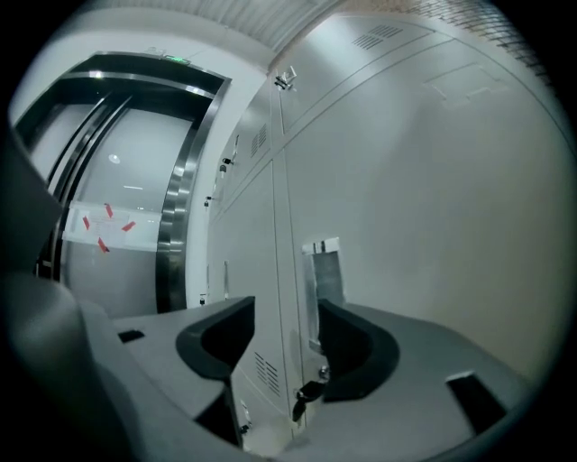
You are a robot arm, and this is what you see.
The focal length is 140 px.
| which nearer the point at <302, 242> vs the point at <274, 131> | the point at <302, 242> |
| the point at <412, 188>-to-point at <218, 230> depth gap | 366 millimeters |
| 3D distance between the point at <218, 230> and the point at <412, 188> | 485 millimeters |
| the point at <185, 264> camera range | 534 millimeters |
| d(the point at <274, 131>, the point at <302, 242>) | 213 millimeters |
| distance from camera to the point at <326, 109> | 128 millimeters |
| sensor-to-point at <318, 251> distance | 120 millimeters |
